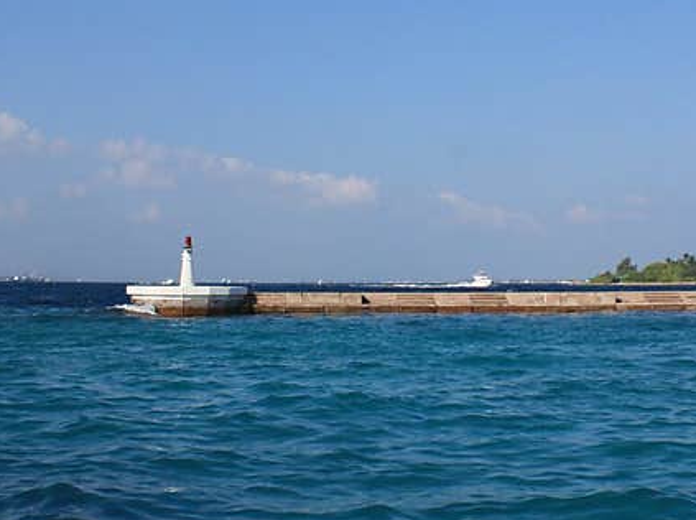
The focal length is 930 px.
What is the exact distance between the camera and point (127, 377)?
82.5 feet

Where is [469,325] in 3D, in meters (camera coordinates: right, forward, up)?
(6.91, 52.28, -3.69)

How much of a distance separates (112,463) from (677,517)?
7.45 meters

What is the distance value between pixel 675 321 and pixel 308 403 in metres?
39.5

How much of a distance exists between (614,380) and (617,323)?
31.4 metres

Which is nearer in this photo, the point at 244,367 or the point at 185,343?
the point at 244,367

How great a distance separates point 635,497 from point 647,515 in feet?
2.57

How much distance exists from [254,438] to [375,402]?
453 centimetres

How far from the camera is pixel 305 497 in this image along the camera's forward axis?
35.7ft

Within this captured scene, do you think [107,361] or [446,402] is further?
[107,361]

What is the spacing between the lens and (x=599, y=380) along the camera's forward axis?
2319cm

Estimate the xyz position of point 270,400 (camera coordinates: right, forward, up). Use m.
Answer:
(-1.55, 19.77, -2.91)

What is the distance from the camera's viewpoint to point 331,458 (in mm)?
13287

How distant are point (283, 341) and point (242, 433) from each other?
23.6 metres

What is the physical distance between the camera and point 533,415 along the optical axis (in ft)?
56.8

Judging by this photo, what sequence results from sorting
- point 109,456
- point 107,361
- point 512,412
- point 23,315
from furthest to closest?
point 23,315 > point 107,361 > point 512,412 > point 109,456

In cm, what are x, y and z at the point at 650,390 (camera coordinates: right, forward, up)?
(692, 2084, -301)

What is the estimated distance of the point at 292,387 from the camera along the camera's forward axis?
72.5ft

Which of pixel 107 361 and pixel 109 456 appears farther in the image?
pixel 107 361

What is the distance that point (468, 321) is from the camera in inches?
2194

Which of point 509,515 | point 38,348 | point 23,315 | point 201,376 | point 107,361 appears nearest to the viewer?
point 509,515

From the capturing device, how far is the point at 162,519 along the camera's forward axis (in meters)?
9.94

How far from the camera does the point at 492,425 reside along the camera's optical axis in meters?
16.1
